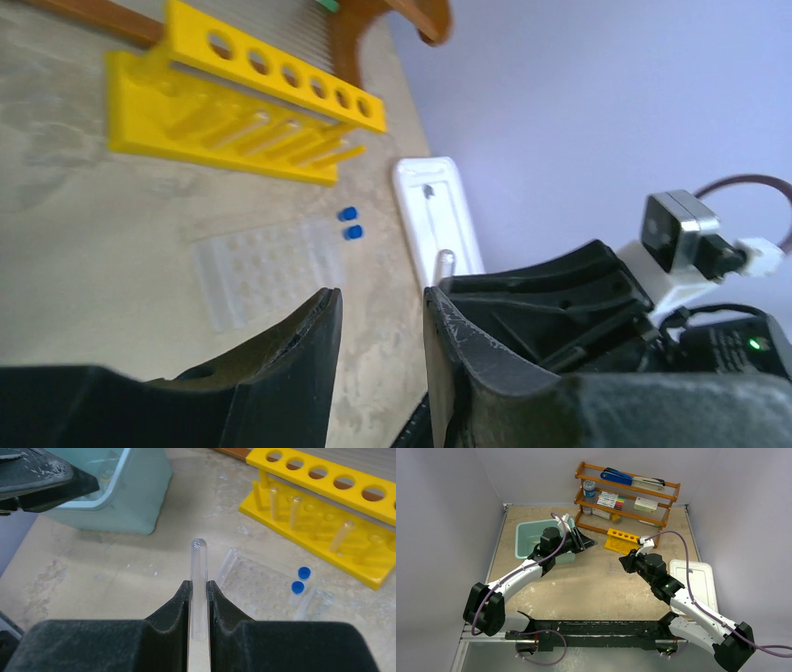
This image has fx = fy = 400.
the dish at pixel <266, 270> depth estimate = 38.2 cm.
closer to viewer the spot at pixel <76, 75> vs the spot at pixel <475, 20> = The spot at pixel <76, 75>.
relative depth the spot at pixel <510, 99> wrt the spot at pixel <120, 259> = 39.9 cm.
